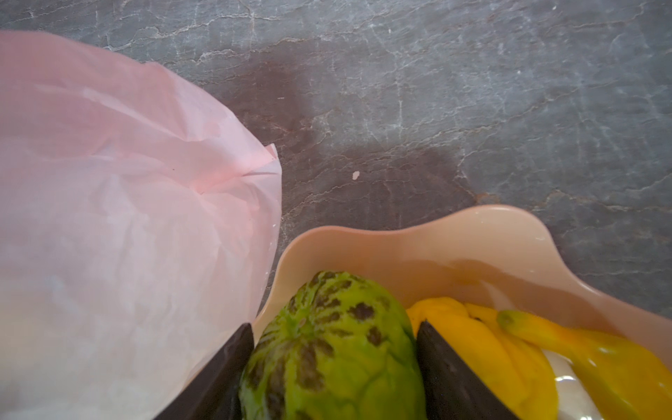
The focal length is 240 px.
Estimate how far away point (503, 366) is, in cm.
8.8
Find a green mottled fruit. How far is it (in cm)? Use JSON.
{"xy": [332, 365], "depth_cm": 6.6}
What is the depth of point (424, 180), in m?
0.184
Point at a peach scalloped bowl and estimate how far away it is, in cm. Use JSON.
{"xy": [484, 257], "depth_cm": 12.0}
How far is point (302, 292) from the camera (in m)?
0.094
